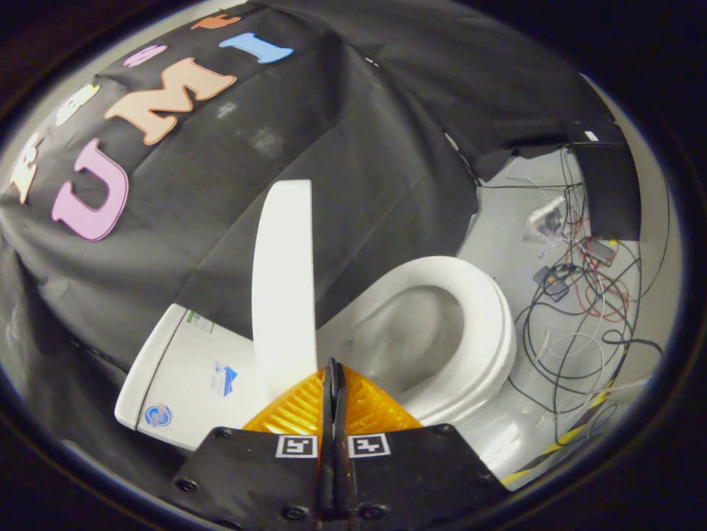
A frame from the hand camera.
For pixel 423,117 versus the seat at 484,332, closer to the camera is the seat at 484,332.
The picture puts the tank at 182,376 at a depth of 11 inches.
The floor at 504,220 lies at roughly 32 inches from the camera.
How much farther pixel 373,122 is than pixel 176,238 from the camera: 7 inches.
